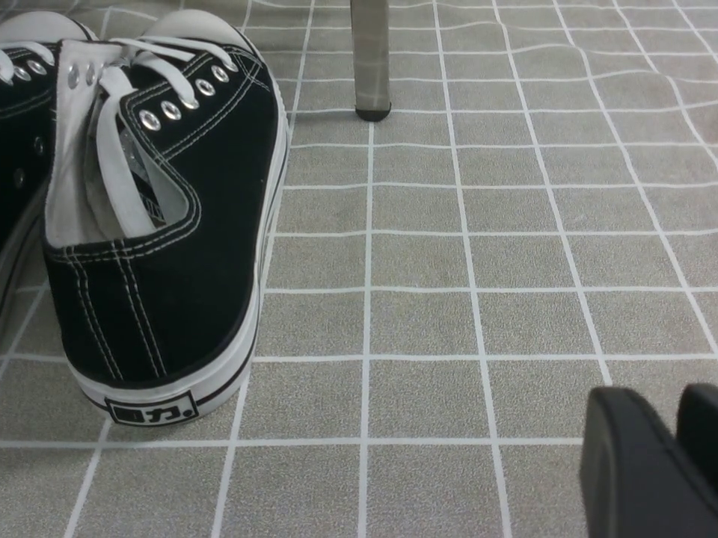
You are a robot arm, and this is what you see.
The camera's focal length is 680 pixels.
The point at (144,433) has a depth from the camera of 253 mm.
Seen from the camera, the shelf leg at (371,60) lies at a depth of 384 mm.
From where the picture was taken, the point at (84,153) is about 276 mm away.
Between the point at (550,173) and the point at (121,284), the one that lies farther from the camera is the point at (550,173).
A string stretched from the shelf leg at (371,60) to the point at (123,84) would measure 143 mm.
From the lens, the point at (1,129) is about 291 mm away.
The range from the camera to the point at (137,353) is 226 mm.
